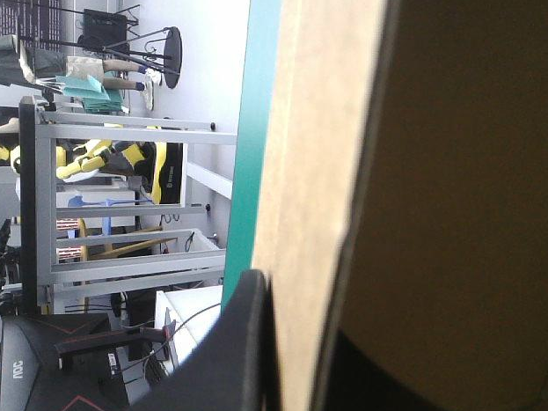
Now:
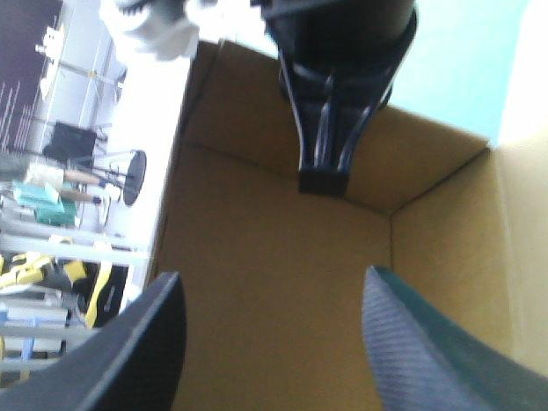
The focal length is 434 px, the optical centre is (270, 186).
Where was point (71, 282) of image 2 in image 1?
[132, 164]
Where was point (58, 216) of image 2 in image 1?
[105, 105]
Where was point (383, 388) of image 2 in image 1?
on the gripper
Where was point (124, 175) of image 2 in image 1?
[161, 56]
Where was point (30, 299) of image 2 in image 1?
[99, 185]
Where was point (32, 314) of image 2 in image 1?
[103, 197]
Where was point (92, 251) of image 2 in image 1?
[147, 132]
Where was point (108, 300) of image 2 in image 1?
[169, 178]
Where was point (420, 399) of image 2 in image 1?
on the gripper
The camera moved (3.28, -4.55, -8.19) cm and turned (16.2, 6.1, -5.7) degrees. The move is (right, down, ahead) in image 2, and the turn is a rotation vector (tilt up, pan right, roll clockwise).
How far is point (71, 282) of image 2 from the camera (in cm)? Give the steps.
Match in image 1: (132, 164)
Lens distortion: small
Corrected for the turn = (132, 164) rotated by (-16.2, -6.1, 5.7) degrees = (72, 273)
Shift in y = 273 − 282 = -9 px, too small to triangulate
Estimated depth ≈ 314.1 cm
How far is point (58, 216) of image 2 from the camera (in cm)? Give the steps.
Match in image 1: (105, 105)
Lens distortion: small
Corrected for the turn = (105, 105) rotated by (-16.2, -6.1, 5.7) degrees = (56, 209)
Shift in y = 209 − 216 = -7 px, too small to triangulate
Estimated depth ≈ 347.6 cm
